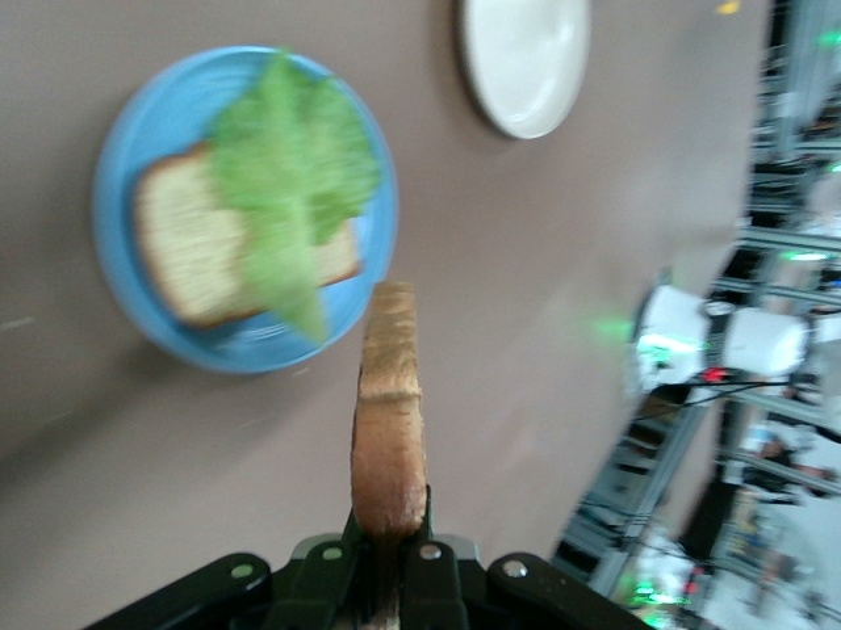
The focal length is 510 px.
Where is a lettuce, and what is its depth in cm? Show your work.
Position in the image: (293, 163)
Endpoints: (249, 289), (320, 79)
Apparent size = √((320 - 249)² + (289 - 79)²) = 222 px
Actual size ≈ 13.9 cm
Depth = focal length · actual size / apparent size = 510 · 13.9 / 222 = 31.9 cm
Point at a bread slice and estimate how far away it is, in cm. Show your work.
Position in the image: (386, 452)
Endpoints: (356, 412), (419, 410)
Apparent size = √((419 - 356)² + (412 - 410)²) = 63 px
Actual size ≈ 1.6 cm
Depth = focal length · actual size / apparent size = 510 · 1.6 / 63 = 13.0 cm
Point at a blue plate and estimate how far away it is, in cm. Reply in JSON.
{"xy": [167, 117], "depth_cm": 27.7}
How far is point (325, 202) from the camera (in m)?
0.329
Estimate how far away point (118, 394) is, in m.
0.305
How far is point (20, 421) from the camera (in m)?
0.271
